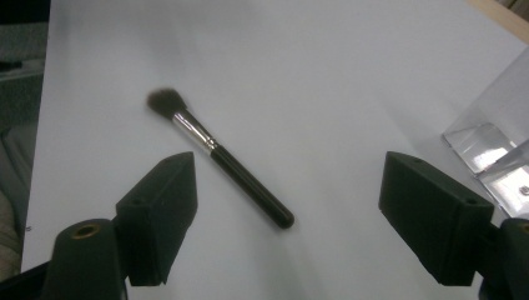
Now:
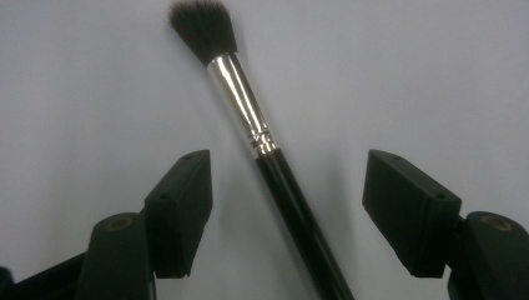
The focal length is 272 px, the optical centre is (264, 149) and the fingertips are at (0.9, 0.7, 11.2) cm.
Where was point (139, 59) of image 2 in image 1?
[131, 127]
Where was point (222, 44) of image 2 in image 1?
[177, 105]
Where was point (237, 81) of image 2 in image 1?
[189, 121]
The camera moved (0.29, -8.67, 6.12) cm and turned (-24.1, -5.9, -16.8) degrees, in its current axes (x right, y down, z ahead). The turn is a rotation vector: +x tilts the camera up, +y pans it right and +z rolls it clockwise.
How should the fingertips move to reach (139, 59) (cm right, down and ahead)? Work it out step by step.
Same point in image 1: (131, 127)
Lens distortion: small
Corrected for the turn = (131, 127) rotated by (24.1, 5.9, 16.8) degrees = (177, -35)
Shift in y = -35 − 59 = -94 px
Pixels from centre = -35 − 149 = -184 px
Depth = (focal length × move down − pixels from centre × move ahead) / shift = (272 × (-8.67) − (-184) × 6.12) / (-94) = (-2358.24 − (-1126.08)) / (-94) = -1232.16 / (-94) = 13.1 cm
Right of the camera = (x − centre x) × depth / focal length = (139 − 264) × 13.1 / 272 = -6.0 cm
Down from the camera = (y − centre y) × depth / focal length = (59 − 149) × 13.1 / 272 = -4.3 cm
Offset = (right, down, depth) − fingertips = (-6.0, -4.3, 13.1) − (0.9, 0.7, 11.2) = (-6.9, -5.0, 1.9) cm
Between the fingers? no
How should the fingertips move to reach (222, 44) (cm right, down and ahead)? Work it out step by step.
Same point in image 1: (177, 105)
Lens distortion: small
Corrected for the turn = (177, 105) rotated by (24.1, 5.9, 16.8) degrees = (231, -50)
Shift in y = -50 − 44 = -94 px
Pixels from centre = -50 − 149 = -199 px
Depth = (focal length × move down − pixels from centre × move ahead) / shift = (272 × (-8.67) − (-199) × 6.12) / (-94) = (-2358.24 − (-1217.88)) / (-94) = -1140.36 / (-94) = 12.1 cm
Right of the camera = (x − centre x) × depth / focal length = (222 − 264) × 12.1 / 272 = -1.9 cm
Down from the camera = (y − centre y) × depth / focal length = (44 − 149) × 12.1 / 272 = -4.7 cm
Offset = (right, down, depth) − fingertips = (-1.9, -4.7, 12.1) − (0.9, 0.7, 11.2) = (-2.8, -5.4, 0.9) cm
Between the fingers? no
